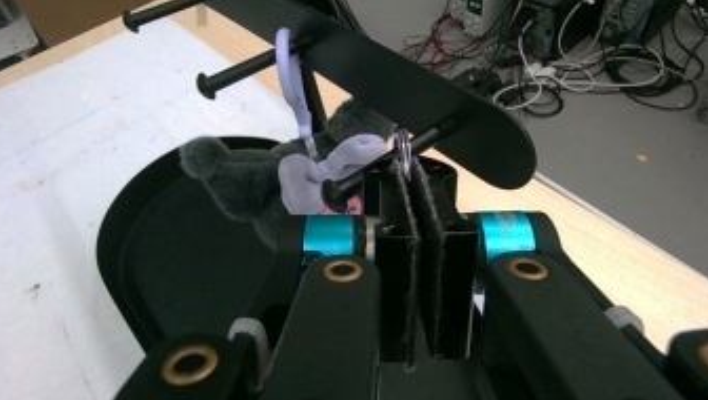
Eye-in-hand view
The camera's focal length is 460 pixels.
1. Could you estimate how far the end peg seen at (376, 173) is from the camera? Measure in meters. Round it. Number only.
0.11
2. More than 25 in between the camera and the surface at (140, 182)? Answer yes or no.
No.
